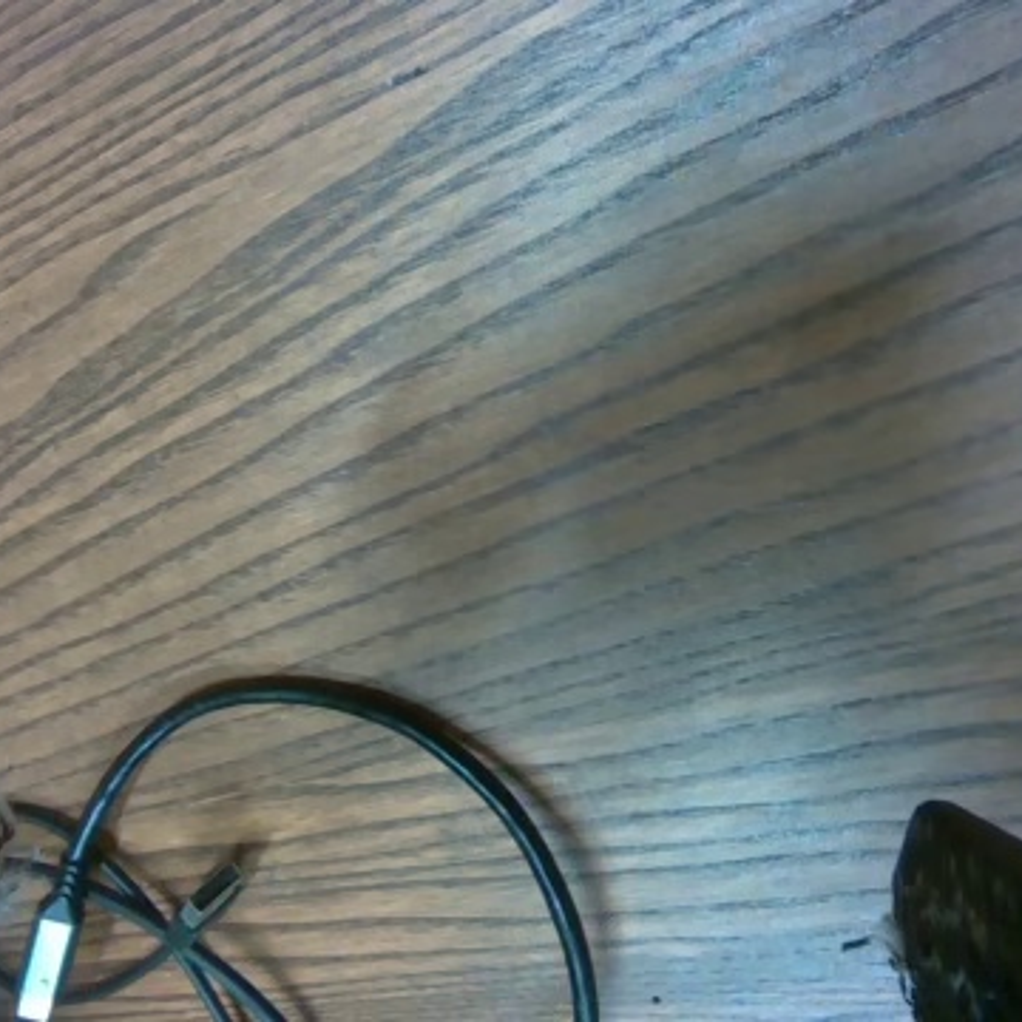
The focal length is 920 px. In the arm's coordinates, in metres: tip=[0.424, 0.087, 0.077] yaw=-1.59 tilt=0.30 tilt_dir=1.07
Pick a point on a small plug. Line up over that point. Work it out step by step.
Small plug: pixel (55, 924)
Spot straight below the gripper: (573, 570)
Error right in the picture: about -0.121 m
Error up in the picture: about -0.102 m
Picture right, in the arm's axes = (cos(yaw), sin(yaw)) = (cos(-1.59), sin(-1.59)) = (-0.019, -1.000)
Picture up, in the arm's axes = (-sin(yaw), cos(yaw)) = (1.000, -0.019)
Move = error right * picture right + error up * picture up = -0.121 * (-0.019, -1.000) + (-0.102) * (1.000, -0.019) = (-0.100, 0.123) m
Goal = tip + move = (0.424, 0.087) + (-0.100, 0.123) = (0.324, 0.210) m
Distance to move = sqrt((-0.100)^2 + 0.123^2) = 0.159 m
Lined up to begin with (within 0.02 m)? 0.159 >= 0.02, so no
